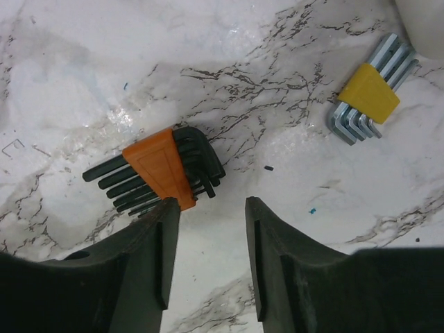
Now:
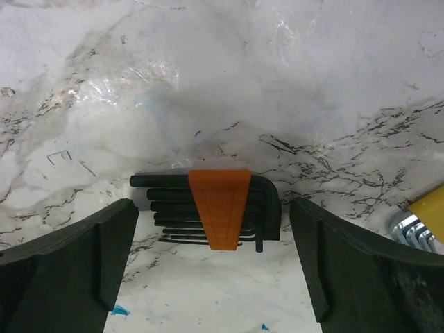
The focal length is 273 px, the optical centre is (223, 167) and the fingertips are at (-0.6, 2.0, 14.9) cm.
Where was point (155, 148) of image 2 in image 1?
[94, 112]
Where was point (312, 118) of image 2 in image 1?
[219, 41]
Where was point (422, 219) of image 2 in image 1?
[352, 104]
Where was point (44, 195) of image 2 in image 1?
[10, 191]
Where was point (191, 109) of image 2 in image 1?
[112, 66]
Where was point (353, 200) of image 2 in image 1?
[286, 107]
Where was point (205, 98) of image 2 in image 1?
[120, 51]
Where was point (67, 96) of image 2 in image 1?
[1, 87]
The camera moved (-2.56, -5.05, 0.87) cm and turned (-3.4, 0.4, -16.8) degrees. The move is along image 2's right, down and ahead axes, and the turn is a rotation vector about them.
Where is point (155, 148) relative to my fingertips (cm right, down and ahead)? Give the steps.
Match in image 1: (94, 112)
Lens distortion: small
With the camera's turn undone = (94, 112) rotated by (3.4, -0.4, 16.8) degrees = (114, 59)
Disparity in y = 59 - 148 = -89 px
Pixels from centre = 59 - 167 = -108 px
Depth = (focal length × move down - pixels from centre × move ahead) / disparity = (273 × (-5.05) - (-108) × 0.87) / (-89) = (-1378.65 - (-93.96)) / (-89) = -1284.69 / (-89) = 14.4 cm
Right of the camera = (x - centre x) × depth / focal length = (155 - 223) × 14.4 / 273 = -3.6 cm
Down from the camera = (y - centre y) × depth / focal length = (148 - 167) × 14.4 / 273 = -1.0 cm
Offset = (right, down, depth) - fingertips = (-3.6, -1.0, 14.4) - (-0.6, 2.0, 14.9) = (-3.0, -3.0, -0.5) cm
Between the fingers? no
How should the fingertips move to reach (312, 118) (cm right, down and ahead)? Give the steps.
Match in image 1: (219, 41)
Lens distortion: small
With the camera's turn undone = (219, 41) rotated by (3.4, -0.4, 16.8) degrees = (257, 25)
Disparity in y = 25 - 118 = -93 px
Pixels from centre = 25 - 167 = -142 px
Depth = (focal length × move down - pixels from centre × move ahead) / disparity = (273 × (-5.05) - (-142) × 0.87) / (-93) = (-1378.65 - (-123.54)) / (-93) = -1255.11 / (-93) = 13.5 cm
Right of the camera = (x - centre x) × depth / focal length = (312 - 223) × 13.5 / 273 = 4.4 cm
Down from the camera = (y - centre y) × depth / focal length = (118 - 167) × 13.5 / 273 = -2.4 cm
Offset = (right, down, depth) - fingertips = (4.4, -2.4, 13.5) - (-0.6, 2.0, 14.9) = (5.0, -4.4, -1.4) cm
Between the fingers? no
